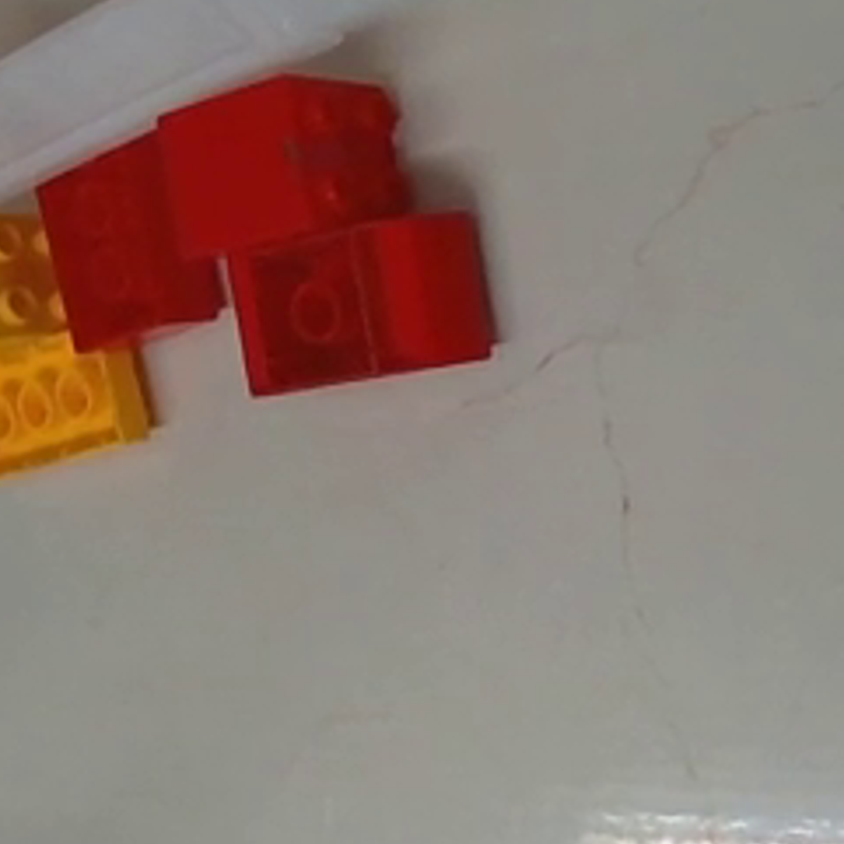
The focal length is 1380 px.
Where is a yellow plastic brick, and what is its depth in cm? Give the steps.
Location: (36, 407)
Edges: (35, 344), (65, 459)
Size in the image = √((65 - 35)² + (459 - 344)²) = 119 px
Actual size ≈ 3.1 cm
Depth = focal length × actual size / size in the image = 1380 × 3.1 / 119 = 35.9 cm
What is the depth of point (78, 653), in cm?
38.1
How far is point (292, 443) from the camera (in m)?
0.329
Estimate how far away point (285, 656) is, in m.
0.341
